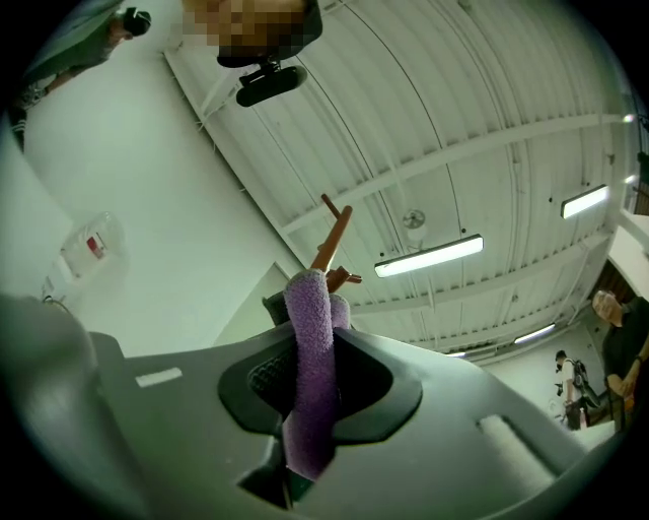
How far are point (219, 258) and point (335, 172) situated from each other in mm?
1447

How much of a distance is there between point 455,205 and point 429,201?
297 mm

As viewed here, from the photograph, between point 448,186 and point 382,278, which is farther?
point 382,278

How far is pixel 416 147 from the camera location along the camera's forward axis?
110.1 centimetres

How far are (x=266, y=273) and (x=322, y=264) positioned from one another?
174.9cm

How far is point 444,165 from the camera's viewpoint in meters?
1.08

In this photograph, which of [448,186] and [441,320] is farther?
[441,320]

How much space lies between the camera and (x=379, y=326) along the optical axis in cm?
285.6

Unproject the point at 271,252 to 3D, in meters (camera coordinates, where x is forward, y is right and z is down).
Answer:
(1.892, -0.688, -0.021)

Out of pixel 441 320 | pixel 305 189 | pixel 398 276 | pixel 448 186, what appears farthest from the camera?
pixel 441 320

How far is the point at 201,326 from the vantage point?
1.00 metres

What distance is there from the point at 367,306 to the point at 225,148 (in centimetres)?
308.3

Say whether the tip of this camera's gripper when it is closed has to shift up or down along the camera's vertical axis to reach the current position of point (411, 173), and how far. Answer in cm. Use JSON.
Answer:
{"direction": "up", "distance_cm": 72.5}

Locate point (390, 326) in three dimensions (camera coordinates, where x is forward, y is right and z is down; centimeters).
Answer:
(275.7, 131.7, 145.1)

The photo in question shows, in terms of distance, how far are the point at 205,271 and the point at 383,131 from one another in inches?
80.72

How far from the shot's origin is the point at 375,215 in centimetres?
161.5

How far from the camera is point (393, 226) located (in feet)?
5.31

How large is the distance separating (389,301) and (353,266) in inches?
36.45

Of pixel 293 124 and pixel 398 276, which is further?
pixel 398 276

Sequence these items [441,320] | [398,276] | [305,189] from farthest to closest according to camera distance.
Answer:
1. [441,320]
2. [398,276]
3. [305,189]

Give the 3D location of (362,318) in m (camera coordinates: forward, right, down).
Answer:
(2.833, 0.737, 1.267)

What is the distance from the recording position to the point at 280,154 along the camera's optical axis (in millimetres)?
1483

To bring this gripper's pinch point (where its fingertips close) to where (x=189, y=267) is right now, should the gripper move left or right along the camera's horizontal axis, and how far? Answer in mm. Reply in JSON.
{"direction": "left", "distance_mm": 1170}

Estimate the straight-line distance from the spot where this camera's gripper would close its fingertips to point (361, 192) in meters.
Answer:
1.41

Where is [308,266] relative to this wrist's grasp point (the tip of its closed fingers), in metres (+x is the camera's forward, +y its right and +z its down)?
(1.998, -0.219, 0.121)

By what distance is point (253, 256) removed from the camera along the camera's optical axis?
5.433 feet

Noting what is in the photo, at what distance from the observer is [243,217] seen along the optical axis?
1.68 m
